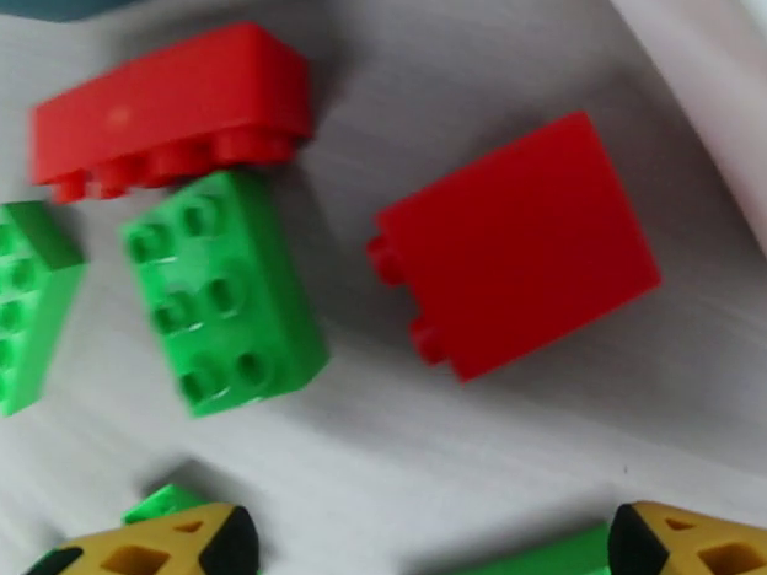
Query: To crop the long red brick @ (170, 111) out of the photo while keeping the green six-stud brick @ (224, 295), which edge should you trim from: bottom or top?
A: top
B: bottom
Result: A: top
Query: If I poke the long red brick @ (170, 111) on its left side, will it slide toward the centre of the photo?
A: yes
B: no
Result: A: yes
